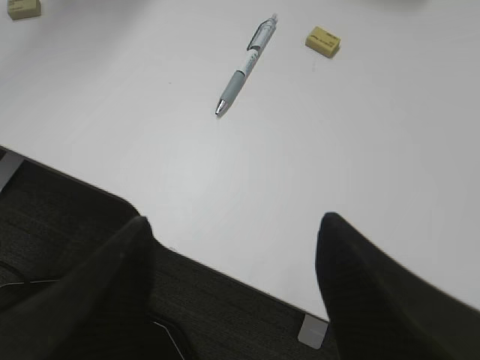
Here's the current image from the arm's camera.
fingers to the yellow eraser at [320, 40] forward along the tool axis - 12.3 in
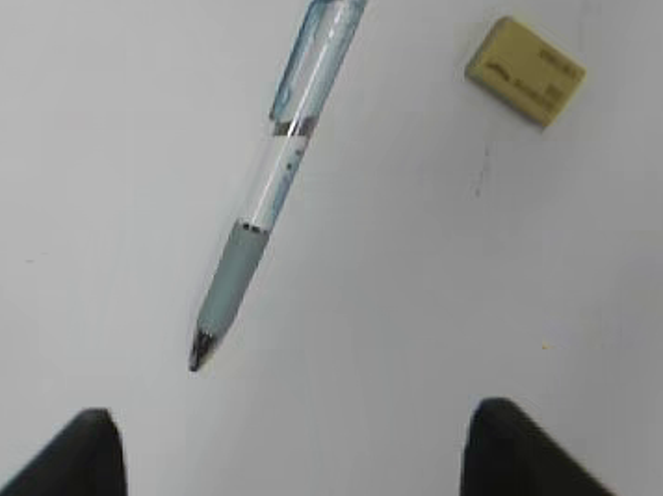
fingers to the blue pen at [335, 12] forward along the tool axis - 7.7 in
